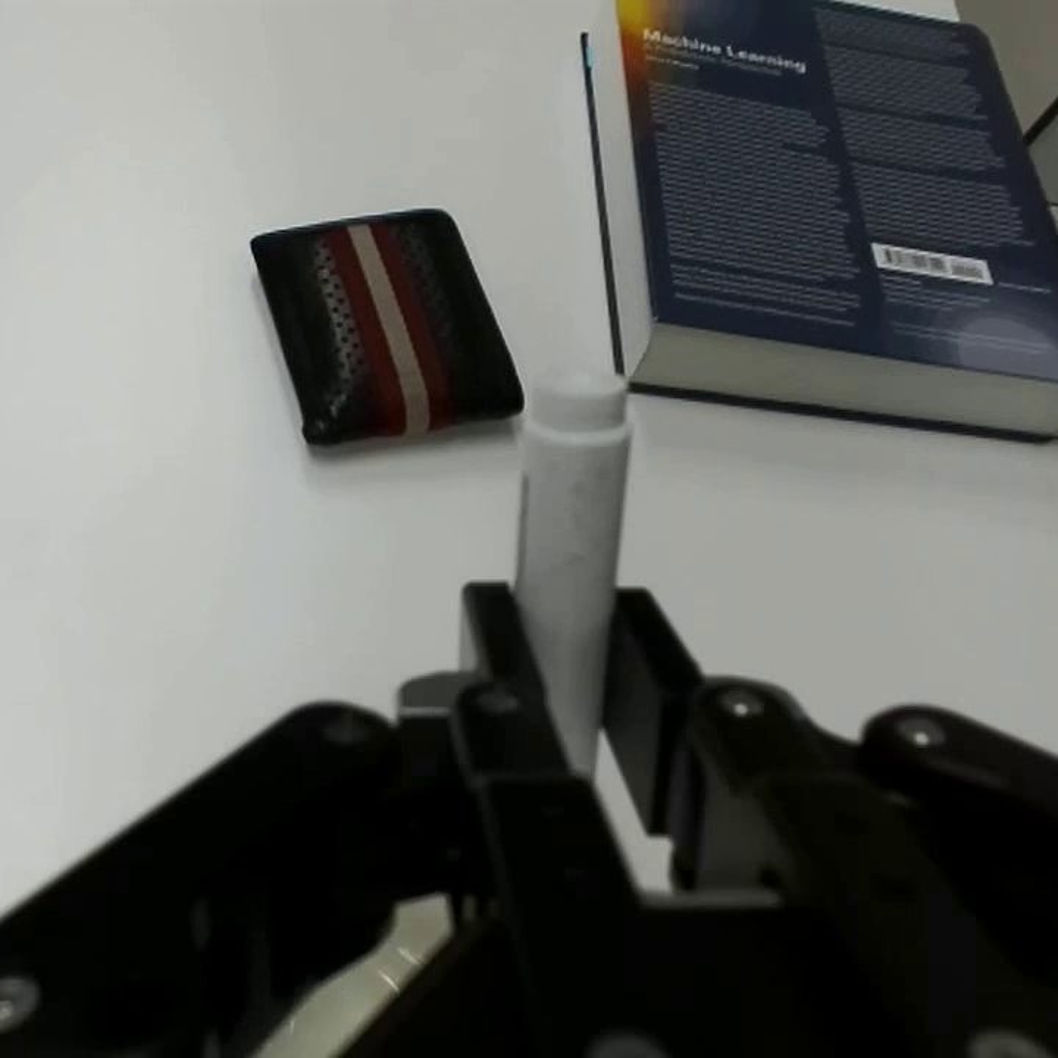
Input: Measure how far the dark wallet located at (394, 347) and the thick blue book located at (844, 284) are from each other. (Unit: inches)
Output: approx 7.8 inches
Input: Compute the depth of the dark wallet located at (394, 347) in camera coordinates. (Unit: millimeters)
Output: Looks like 424 millimeters.
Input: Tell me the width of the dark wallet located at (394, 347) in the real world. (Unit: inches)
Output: It measures about 3.5 inches.
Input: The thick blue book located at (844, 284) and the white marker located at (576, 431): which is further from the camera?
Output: The thick blue book is further away.
